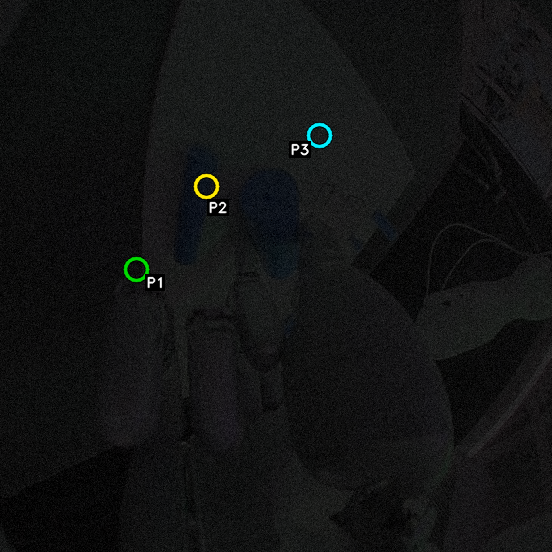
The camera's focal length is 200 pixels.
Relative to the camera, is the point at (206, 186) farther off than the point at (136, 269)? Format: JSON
{"value": false}
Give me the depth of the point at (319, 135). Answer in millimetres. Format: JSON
{"value_mm": 125}
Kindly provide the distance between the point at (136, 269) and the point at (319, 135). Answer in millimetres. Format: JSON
{"value_mm": 136}
